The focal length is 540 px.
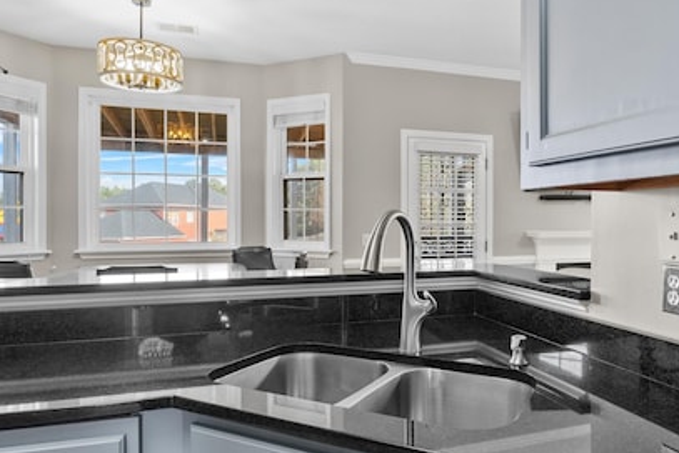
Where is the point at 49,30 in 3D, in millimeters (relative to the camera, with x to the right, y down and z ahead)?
(-2285, -1568, 4549)

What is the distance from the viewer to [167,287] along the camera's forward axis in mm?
1661

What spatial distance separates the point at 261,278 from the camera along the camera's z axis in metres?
1.75

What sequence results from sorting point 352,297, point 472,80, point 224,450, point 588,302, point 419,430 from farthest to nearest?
point 472,80, point 352,297, point 588,302, point 224,450, point 419,430

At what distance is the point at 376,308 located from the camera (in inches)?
71.3

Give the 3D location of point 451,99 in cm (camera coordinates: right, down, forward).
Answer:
(111, -126, 519)

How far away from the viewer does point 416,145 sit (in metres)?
5.08

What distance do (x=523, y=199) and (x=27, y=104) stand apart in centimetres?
456

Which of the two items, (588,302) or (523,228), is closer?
(588,302)

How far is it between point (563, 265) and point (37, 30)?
5127 millimetres

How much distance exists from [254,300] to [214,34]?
3.42 metres

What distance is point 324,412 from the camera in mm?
1029

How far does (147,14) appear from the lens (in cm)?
412

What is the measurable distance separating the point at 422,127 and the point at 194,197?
7.47ft

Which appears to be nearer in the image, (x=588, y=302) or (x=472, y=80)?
(x=588, y=302)

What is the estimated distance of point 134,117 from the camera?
5.19m

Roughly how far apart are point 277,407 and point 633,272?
83 centimetres

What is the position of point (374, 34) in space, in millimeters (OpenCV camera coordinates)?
(299, -1594, 4410)

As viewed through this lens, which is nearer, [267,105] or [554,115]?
[554,115]

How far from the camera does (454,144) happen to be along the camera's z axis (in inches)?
204

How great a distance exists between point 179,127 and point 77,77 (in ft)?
3.01

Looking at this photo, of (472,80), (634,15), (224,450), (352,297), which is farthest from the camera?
(472,80)

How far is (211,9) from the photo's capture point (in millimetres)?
3996
